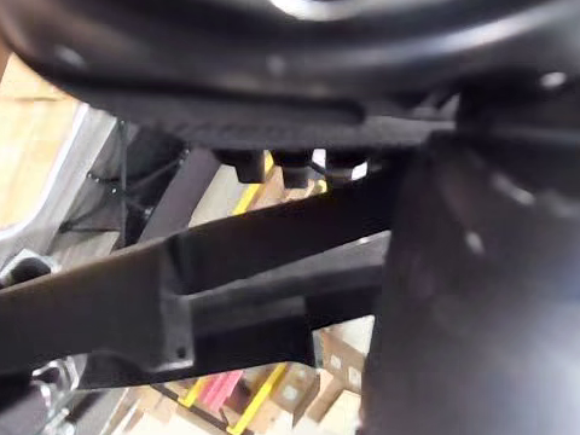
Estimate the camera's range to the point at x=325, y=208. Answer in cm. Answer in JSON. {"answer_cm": 11.1}
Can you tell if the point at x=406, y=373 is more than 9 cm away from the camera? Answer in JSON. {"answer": false}
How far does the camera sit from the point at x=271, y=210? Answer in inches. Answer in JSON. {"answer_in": 4.6}
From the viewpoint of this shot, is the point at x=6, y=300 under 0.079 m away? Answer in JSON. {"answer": false}
